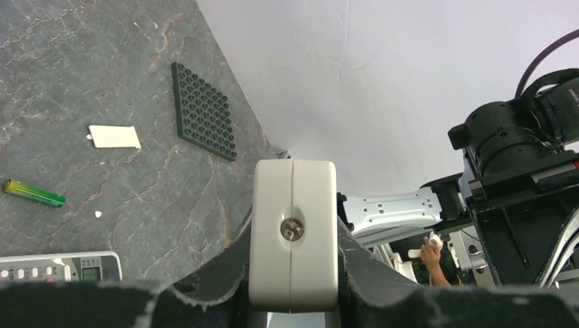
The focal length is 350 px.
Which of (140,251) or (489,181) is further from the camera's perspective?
(140,251)

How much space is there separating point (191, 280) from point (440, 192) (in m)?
0.613

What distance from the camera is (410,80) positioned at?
2.403ft

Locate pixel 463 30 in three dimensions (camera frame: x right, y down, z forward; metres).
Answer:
(0.339, -0.260, 0.676)

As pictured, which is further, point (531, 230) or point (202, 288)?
point (531, 230)

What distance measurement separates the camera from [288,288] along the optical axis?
7.4 centimetres

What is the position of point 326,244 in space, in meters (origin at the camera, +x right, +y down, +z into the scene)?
(0.008, 0.017, 0.075)

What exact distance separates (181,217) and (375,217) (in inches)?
11.36

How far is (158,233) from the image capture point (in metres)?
0.397

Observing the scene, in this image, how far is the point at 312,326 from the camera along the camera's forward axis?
2.148 feet

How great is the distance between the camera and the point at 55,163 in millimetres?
316

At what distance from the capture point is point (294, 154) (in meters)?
0.859

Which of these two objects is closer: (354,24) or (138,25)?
(138,25)

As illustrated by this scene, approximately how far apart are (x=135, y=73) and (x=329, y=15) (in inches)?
16.55

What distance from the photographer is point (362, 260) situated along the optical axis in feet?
0.298

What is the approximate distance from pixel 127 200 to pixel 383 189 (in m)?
0.617

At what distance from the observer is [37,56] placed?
33.9 centimetres
